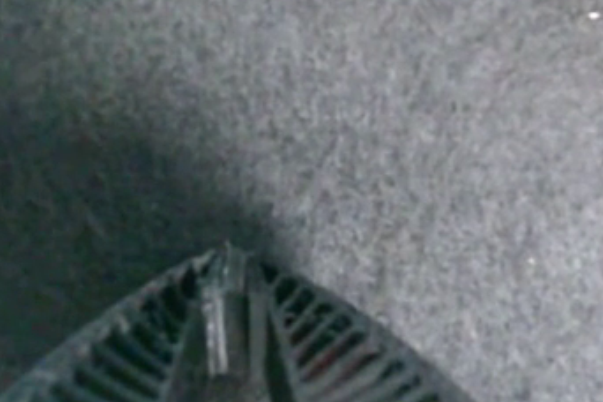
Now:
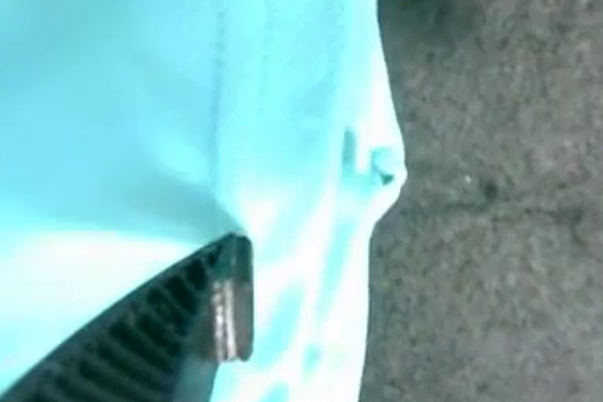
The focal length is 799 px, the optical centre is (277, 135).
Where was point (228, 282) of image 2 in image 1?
moved
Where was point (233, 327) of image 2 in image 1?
moved
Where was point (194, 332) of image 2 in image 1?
on the gripper
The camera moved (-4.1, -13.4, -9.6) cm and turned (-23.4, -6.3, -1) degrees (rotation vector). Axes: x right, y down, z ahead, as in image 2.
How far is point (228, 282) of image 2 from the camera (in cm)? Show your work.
Match in image 1: it moved, so can't triangulate
Depth ≈ 12.1 cm
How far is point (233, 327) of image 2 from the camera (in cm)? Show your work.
Match in image 1: it moved, so can't triangulate
Depth ≈ 12.3 cm
